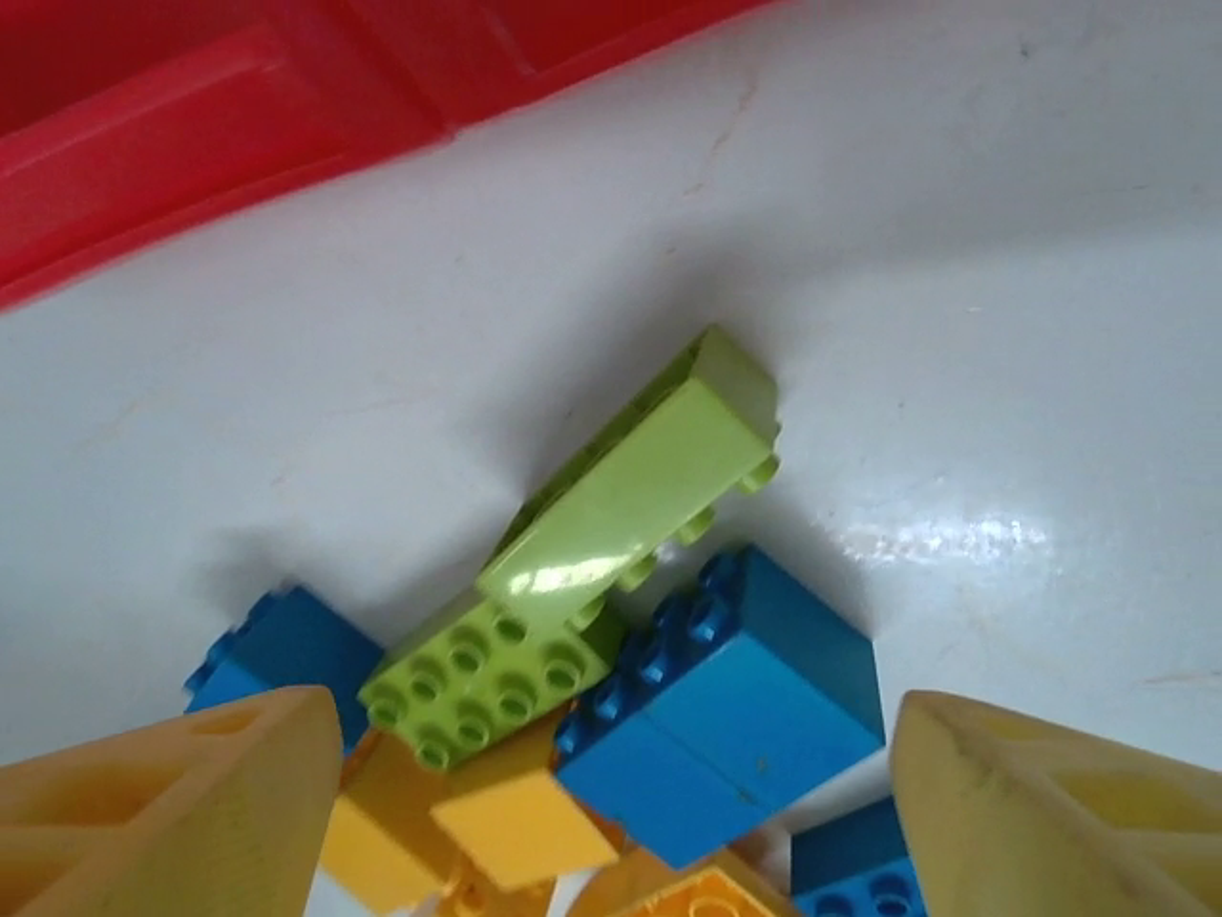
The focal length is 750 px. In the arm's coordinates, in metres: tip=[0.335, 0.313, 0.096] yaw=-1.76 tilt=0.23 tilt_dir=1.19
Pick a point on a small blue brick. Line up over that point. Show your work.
Small blue brick: at (850, 870)
Where the gripper would land: (674, 541)
Error right in the picture ≈ 0.045 m
Error up in the picture ≈ -0.097 m
Picture right, in the arm's axes = (cos(yaw), sin(yaw)) = (cos(-1.76), sin(-1.76)) = (-0.188, -0.982)
Picture up, in the arm's axes = (-sin(yaw), cos(yaw)) = (0.982, -0.188)
Move = error right × picture right + error up × picture up = 0.045 × (-0.188, -0.982) + (-0.097) × (0.982, -0.188) = (-0.104, -0.026) m
Goal = tip + move = (0.335, 0.313) + (-0.104, -0.026) = (0.231, 0.287) m
Length of the move = √((-0.104)² + (-0.026)²) = 0.107 m
Lined up already (within 0.02 m)? 0.107 ≥ 0.02, so no
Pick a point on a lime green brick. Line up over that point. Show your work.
Lime green brick: at (694, 438)
Where the gripper would land: (674, 541)
Error right in the picture ≈ 0.002 m
Error up in the picture ≈ 0.021 m
Picture right, in the arm's axes = (cos(yaw), sin(yaw)) = (cos(-1.76), sin(-1.76)) = (-0.188, -0.982)
Picture up, in the arm's axes = (-sin(yaw), cos(yaw)) = (0.982, -0.188)
Move = error right × picture right + error up × picture up = 0.002 × (-0.188, -0.982) + 0.021 × (0.982, -0.188) = (0.020, -0.006) m
Goal = tip + move = (0.335, 0.313) + (0.020, -0.006) = (0.355, 0.307) m
Length of the move = √(0.020² + (-0.006)²) = 0.021 m
Lined up already (within 0.02 m)? 0.021 ≥ 0.02, so no
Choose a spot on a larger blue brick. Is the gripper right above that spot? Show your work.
Larger blue brick: at (757, 677)
Where the gripper would land: (674, 541)
Error right in the picture ≈ 0.017 m
Error up in the picture ≈ -0.028 m
Picture right, in the arm's axes = (cos(yaw), sin(yaw)) = (cos(-1.76), sin(-1.76)) = (-0.188, -0.982)
Picture up, in the arm's axes = (-sin(yaw), cos(yaw)) = (0.982, -0.188)
Move = error right × picture right + error up × picture up = 0.017 × (-0.188, -0.982) + (-0.028) × (0.982, -0.188) = (-0.031, -0.011) m
Goal = tip + move = (0.335, 0.313) + (-0.031, -0.011) = (0.304, 0.302) m
Length of the move = √((-0.031)² + (-0.011)²) = 0.033 m
Lined up (within 0.02 m)? 0.033 ≥ 0.02, so no
